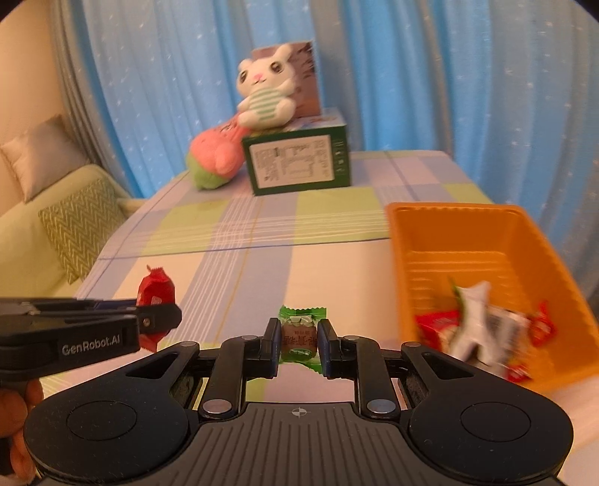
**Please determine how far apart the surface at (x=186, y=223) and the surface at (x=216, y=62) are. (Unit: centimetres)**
About 62.3 cm.

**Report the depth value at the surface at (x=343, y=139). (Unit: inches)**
About 19.4 in.

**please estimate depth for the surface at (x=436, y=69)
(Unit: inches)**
About 20.7 in.

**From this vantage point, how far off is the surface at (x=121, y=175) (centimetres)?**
About 127.8 cm.

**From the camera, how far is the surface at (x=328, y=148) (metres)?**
About 0.505 m.

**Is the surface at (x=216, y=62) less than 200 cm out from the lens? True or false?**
True.

